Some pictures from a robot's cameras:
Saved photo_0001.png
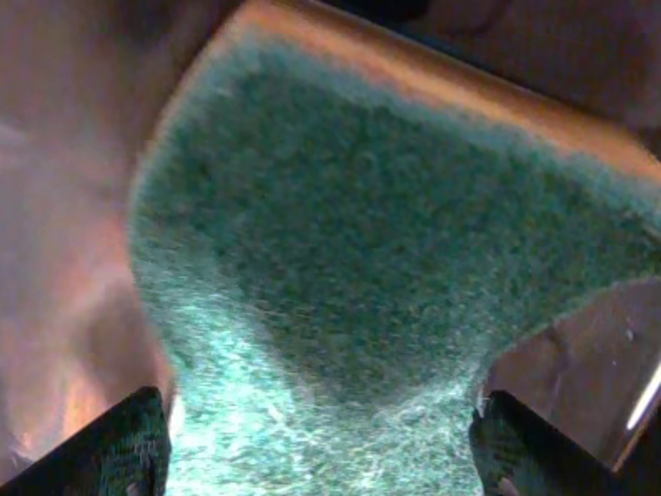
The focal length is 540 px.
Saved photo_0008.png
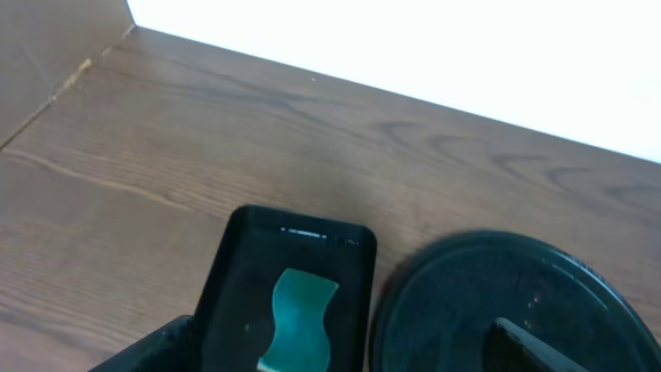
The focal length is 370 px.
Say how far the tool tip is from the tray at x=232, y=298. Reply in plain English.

From the fingertips, the distance to the tray at x=232, y=298 comes to 38.6 cm.

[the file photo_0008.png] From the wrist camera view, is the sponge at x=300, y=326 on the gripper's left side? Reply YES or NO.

YES

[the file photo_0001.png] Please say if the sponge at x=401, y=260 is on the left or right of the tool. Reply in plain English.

With respect to the fingers, the sponge at x=401, y=260 is located on the right.

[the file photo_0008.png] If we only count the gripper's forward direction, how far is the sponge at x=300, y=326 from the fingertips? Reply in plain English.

Moving straight along its axis, the tool tip reaches the level of the sponge at x=300, y=326 after 24.2 cm.

